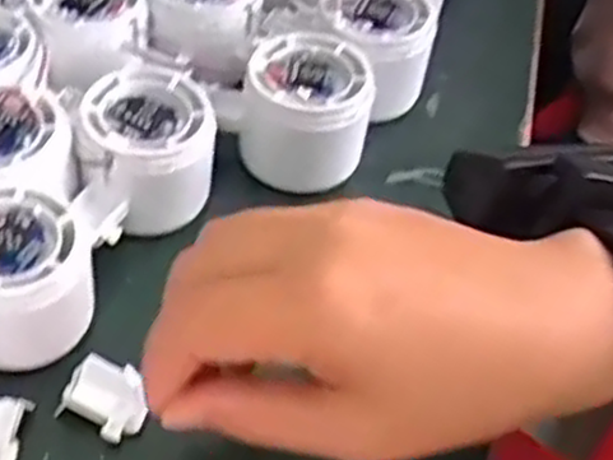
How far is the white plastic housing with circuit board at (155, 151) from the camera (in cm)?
40.6
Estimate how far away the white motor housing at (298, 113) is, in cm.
43.2
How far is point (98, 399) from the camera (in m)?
0.35
